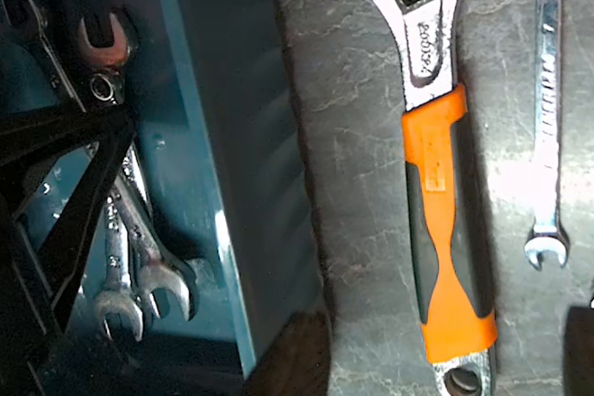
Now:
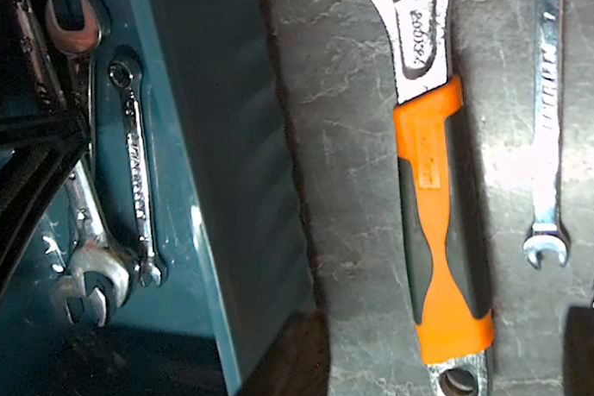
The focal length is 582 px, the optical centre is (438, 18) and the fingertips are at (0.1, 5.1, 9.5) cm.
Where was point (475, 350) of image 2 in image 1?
[478, 349]
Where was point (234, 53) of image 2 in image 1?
[253, 62]
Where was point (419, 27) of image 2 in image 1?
[426, 38]
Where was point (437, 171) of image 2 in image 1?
[443, 175]
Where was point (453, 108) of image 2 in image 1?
[458, 114]
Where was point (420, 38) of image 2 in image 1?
[427, 48]
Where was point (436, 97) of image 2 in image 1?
[442, 105]
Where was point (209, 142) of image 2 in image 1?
[231, 148]
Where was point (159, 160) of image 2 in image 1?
[179, 169]
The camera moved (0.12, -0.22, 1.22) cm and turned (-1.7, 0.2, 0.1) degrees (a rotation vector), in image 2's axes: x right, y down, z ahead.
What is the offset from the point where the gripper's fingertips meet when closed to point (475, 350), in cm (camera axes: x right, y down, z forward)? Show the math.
In image 1: (478, 349)
Lens distortion: small
Corrected for the turn = (478, 349) rotated by (1.7, -0.2, -0.1) degrees = (476, 326)
Parallax in y = 326 − 350 = -24 px
Pixels from centre = 326 − 18 = 308 px
Depth = (focal length × move down − pixels from centre × move ahead) / parallax = (582 × (-0.22) − 308 × 1.22) / (-24) = (-128.04 − 375.76) / (-24) = -503.8 / (-24) = 21.0 cm
Right of the camera ≈ 1.3 cm
Down from the camera ≈ 11.2 cm
From the fingertips = (right, down, depth) − fingertips = (1.3, 11.2, 21.0) − (0.1, 5.1, 9.5) = (1.2, 6.1, 11.5) cm
Between the fingers? no
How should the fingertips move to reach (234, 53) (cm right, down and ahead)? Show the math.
In image 1: (253, 62)
Lens distortion: small
Corrected for the turn = (253, 62) rotated by (1.7, -0.2, -0.1) degrees = (251, 45)
Parallax in x = 251 − 234 = 17 px
Pixels from centre = 251 − 438 = -187 px
Depth = (focal length × move right − pixels from centre × move ahead) / parallax = (582 × 0.12 − (-187) × 1.22) / 17 = (69.84 − (-228.14)) / 17 = 297.98 / 17 = 17.5 cm
Right of the camera = (x − centre x) × depth / focal length = (234 − 438) × 17.5 / 582 = -6.1 cm
Down from the camera = (y − centre y) × depth / focal length = (53 − 18) × 17.5 / 582 = 1.1 cm
From the fingertips = (right, down, depth) − fingertips = (-6.1, 1.1, 17.5) − (0.1, 5.1, 9.5) = (-6.2, -4.0, 8.0) cm
Between the fingers? no
